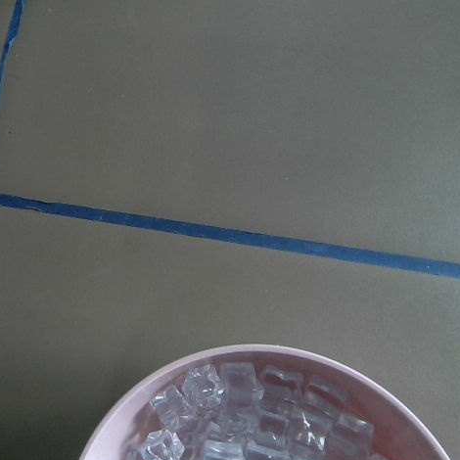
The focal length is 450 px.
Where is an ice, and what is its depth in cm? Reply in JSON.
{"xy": [175, 413], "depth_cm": 27.2}
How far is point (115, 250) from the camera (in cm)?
35.1
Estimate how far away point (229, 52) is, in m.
0.363
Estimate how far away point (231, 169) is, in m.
0.348
